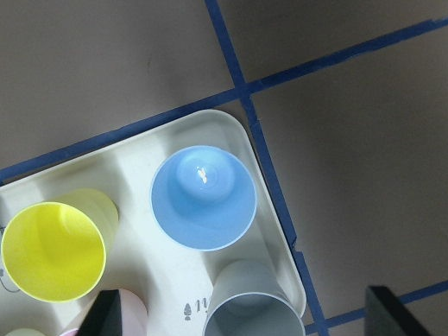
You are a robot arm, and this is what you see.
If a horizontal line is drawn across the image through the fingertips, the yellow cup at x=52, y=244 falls above it.
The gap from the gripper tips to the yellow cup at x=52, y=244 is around 0.22 m.
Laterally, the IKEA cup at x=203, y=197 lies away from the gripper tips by 0.02 m left.
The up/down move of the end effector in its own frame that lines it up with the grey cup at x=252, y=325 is 0.11 m down.
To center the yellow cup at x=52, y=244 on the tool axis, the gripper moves 0.14 m left and 0.03 m down.
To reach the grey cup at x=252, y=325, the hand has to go right.
